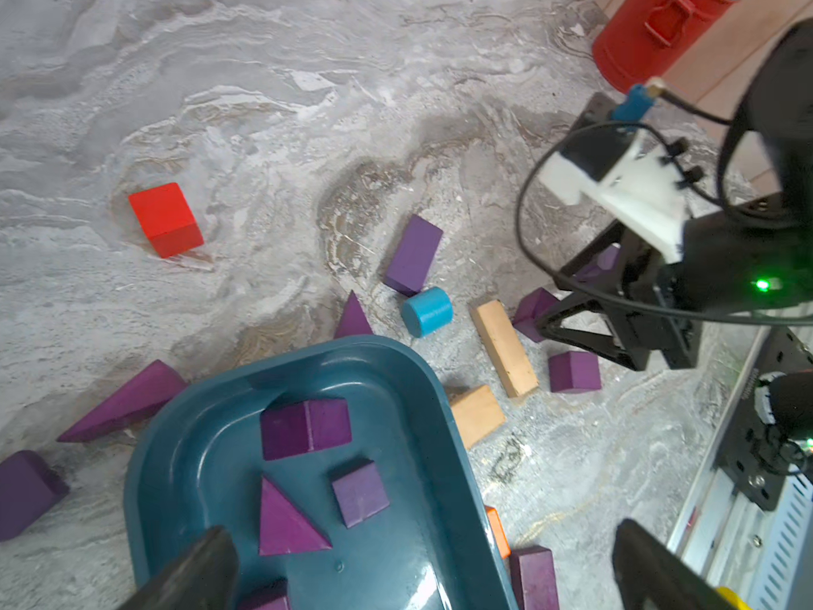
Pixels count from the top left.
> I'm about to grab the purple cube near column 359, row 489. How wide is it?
0.03 meters
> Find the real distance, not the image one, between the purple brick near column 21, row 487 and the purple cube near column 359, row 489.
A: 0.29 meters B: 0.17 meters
B: 0.17 meters
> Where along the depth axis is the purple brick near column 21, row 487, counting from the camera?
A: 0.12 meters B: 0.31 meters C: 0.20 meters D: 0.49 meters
C: 0.20 meters
